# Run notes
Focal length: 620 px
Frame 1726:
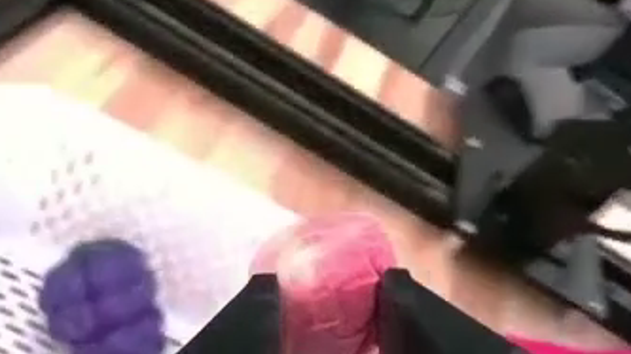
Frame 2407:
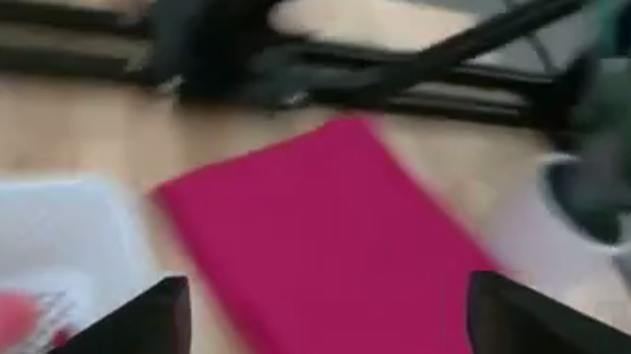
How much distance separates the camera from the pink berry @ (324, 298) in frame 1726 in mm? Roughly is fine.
The pink berry @ (324, 298) in frame 1726 has a depth from the camera of 110 millimetres.

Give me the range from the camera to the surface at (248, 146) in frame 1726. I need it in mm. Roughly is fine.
The distance between the lens and the surface at (248, 146) in frame 1726 is 401 millimetres.

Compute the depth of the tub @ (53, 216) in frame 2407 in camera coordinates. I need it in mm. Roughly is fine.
The z-distance from the camera to the tub @ (53, 216) in frame 2407 is 317 millimetres.

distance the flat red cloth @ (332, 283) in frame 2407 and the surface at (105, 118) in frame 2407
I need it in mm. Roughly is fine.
The real-world distance between the flat red cloth @ (332, 283) in frame 2407 and the surface at (105, 118) in frame 2407 is approximately 206 millimetres.

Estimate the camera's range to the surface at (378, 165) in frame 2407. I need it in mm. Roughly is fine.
The z-distance from the camera to the surface at (378, 165) in frame 2407 is 523 millimetres.

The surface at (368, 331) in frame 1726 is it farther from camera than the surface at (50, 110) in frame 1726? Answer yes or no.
no

